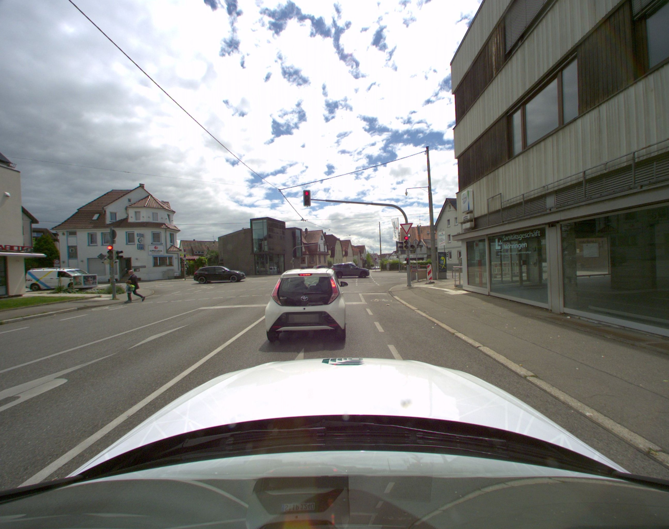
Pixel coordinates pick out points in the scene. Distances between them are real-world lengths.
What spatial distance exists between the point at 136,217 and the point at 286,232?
2286 cm

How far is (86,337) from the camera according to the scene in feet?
20.3

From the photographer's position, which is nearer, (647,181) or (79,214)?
(647,181)

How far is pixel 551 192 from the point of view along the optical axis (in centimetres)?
646

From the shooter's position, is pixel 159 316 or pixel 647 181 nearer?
pixel 647 181

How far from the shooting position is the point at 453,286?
1347cm

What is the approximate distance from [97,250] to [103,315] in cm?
3450

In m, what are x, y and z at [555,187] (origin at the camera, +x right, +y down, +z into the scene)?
(5.38, -1.85, 6.23)

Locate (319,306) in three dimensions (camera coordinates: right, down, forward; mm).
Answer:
(-396, 852, 4932)

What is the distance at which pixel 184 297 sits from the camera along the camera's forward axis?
15220 mm

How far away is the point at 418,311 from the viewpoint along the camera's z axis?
314 inches

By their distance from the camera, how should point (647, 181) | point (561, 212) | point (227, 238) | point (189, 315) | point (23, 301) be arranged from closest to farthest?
point (647, 181) < point (561, 212) < point (189, 315) < point (23, 301) < point (227, 238)

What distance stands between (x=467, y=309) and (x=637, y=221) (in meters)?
6.86

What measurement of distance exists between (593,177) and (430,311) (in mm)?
4846

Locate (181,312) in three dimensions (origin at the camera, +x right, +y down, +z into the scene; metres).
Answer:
(-5.89, 1.82, 9.34)

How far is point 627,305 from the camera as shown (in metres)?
6.18

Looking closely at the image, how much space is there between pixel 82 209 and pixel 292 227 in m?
31.3

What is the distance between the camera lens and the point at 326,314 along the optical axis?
16.0 feet

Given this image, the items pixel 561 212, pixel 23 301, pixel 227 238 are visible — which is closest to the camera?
pixel 561 212

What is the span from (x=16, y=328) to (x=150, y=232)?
106 feet

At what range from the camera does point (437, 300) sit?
9556 millimetres

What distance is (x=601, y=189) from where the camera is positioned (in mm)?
5216

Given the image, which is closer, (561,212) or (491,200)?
(561,212)
